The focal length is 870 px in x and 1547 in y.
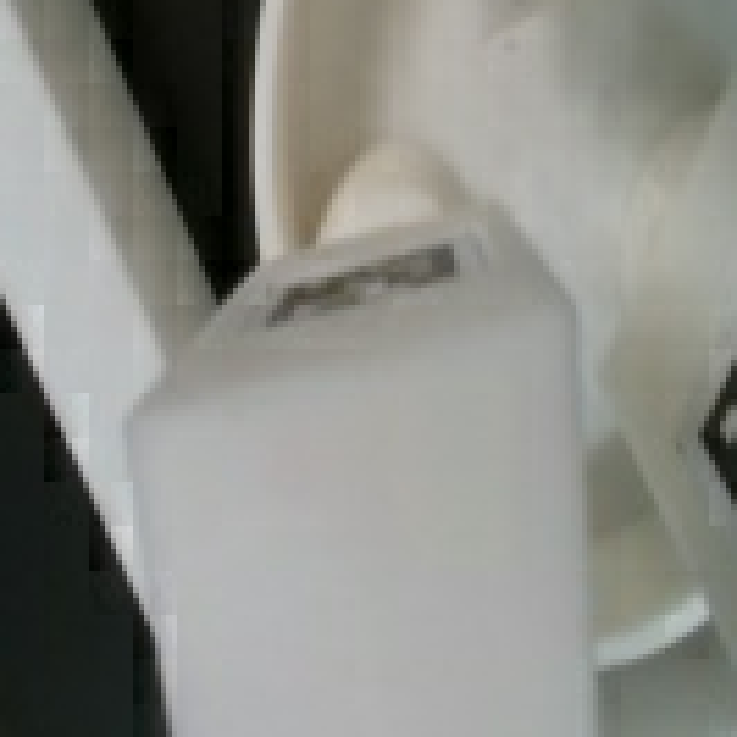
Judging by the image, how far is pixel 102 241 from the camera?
0.14m

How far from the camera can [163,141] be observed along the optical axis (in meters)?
0.17

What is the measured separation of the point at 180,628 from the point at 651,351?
8.8cm

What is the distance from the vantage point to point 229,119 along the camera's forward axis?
170 millimetres

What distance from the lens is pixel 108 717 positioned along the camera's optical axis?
19.8 centimetres

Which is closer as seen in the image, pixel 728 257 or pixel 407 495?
pixel 407 495

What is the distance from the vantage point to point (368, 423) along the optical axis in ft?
0.22

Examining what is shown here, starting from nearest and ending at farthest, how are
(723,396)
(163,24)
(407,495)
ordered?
(407,495) < (723,396) < (163,24)

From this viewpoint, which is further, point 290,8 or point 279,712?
point 290,8

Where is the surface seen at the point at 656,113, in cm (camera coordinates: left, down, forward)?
(-5.1, -2.6, 15.8)

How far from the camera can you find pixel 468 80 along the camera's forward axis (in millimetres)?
158

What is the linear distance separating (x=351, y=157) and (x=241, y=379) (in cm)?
9.4

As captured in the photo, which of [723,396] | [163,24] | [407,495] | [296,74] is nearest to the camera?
[407,495]

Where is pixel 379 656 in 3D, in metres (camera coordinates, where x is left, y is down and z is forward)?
(-0.001, 0.013, 0.072)

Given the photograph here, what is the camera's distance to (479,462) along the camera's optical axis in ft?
0.23

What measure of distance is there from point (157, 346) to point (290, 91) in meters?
0.03

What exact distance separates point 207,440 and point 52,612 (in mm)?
140

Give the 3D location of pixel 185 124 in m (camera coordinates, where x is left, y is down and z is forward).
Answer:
(0.036, -0.027, 0.171)

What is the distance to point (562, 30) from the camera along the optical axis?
156mm

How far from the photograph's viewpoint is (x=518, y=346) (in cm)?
6.6

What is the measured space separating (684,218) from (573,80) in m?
0.03

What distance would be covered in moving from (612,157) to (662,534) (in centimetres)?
3.9

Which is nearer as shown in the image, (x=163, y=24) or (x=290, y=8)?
(x=290, y=8)
